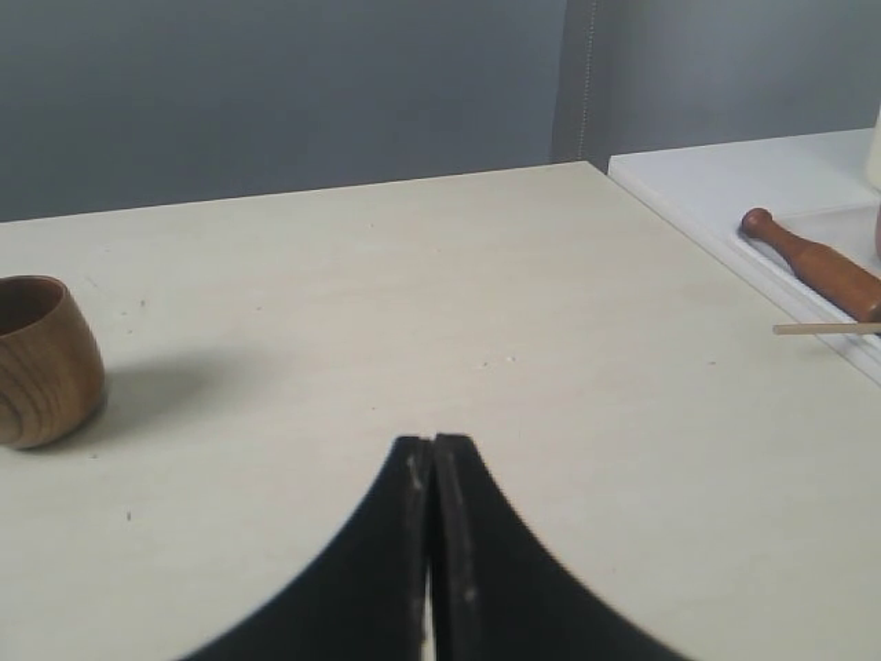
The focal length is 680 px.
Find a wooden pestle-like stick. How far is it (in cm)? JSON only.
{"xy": [815, 266], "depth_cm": 46.9}
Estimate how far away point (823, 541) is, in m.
0.319
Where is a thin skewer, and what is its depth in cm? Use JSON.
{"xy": [826, 329], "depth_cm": 42.7}
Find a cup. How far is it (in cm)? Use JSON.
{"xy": [44, 361], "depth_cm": 34.5}
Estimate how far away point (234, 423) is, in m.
0.388
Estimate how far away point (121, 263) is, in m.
0.546
